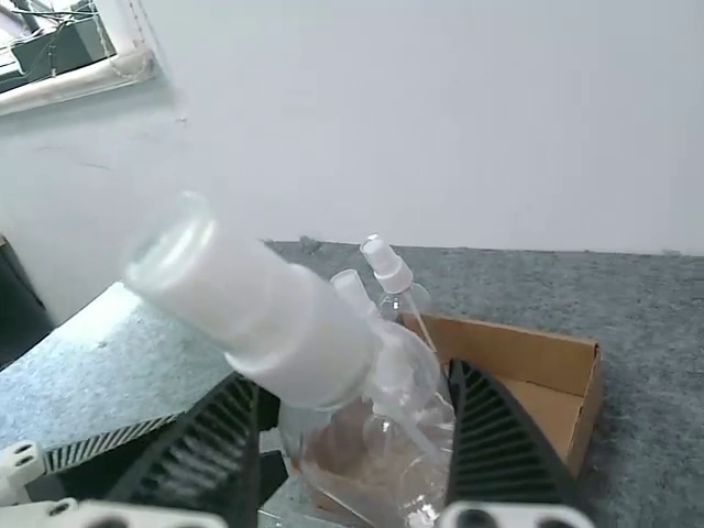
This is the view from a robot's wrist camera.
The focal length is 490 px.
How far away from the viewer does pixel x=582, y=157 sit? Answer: 44.2 centimetres
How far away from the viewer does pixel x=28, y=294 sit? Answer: 113.2 centimetres
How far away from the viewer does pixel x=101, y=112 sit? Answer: 71.6 centimetres
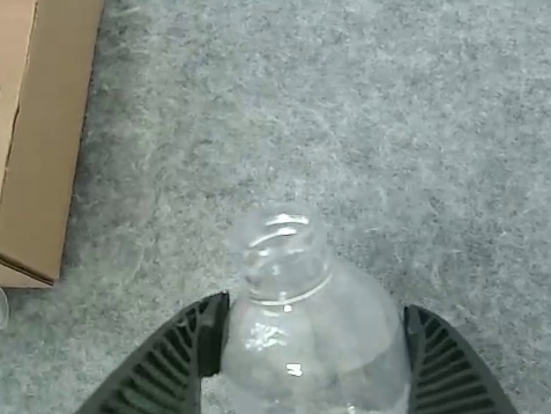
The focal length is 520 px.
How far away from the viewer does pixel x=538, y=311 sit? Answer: 20.9 centimetres
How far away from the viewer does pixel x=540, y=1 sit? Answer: 26.5 centimetres
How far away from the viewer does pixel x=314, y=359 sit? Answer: 11.6 centimetres
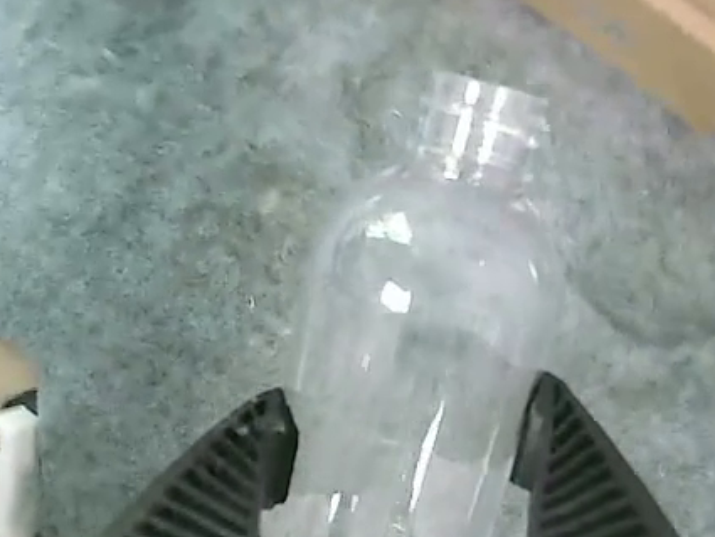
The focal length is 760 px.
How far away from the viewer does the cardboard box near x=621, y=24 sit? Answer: 19.3 centimetres
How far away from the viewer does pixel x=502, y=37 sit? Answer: 23.2 centimetres
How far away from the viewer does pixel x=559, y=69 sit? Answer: 22.9 centimetres
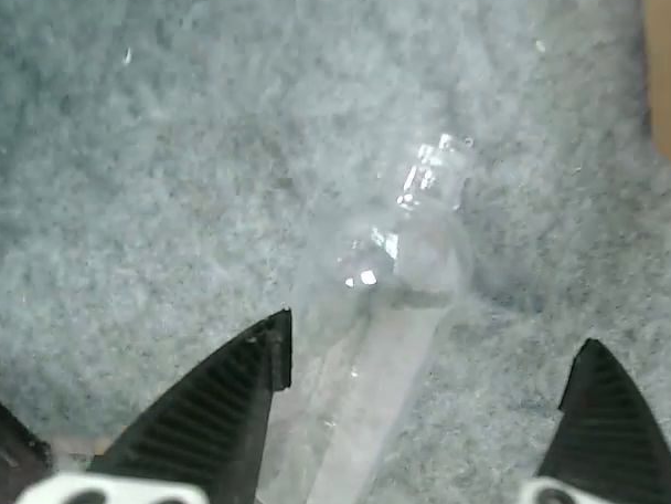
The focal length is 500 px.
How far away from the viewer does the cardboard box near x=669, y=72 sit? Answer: 12.6 centimetres
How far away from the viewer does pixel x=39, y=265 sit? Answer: 15.7 centimetres
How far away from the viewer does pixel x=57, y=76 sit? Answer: 13.3 centimetres
